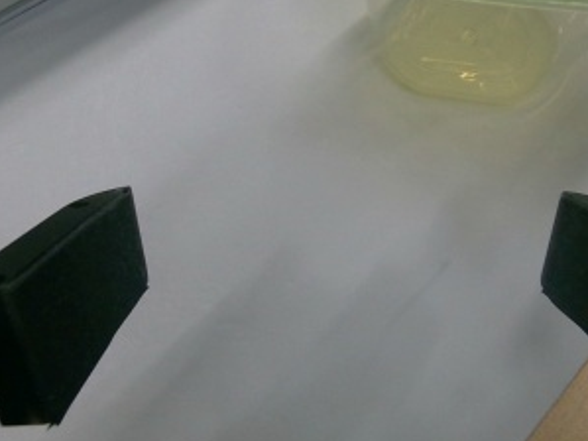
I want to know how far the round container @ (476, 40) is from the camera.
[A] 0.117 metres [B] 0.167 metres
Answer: [B] 0.167 metres
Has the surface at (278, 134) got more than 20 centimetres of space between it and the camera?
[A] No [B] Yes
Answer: [A] No
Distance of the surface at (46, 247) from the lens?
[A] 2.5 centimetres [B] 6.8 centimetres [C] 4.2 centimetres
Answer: [B] 6.8 centimetres
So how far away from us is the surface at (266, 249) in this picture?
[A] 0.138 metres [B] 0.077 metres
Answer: [A] 0.138 metres
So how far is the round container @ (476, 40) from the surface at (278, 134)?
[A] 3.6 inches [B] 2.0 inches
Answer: [A] 3.6 inches
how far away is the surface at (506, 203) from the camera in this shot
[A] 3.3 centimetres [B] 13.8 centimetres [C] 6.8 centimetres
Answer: [B] 13.8 centimetres
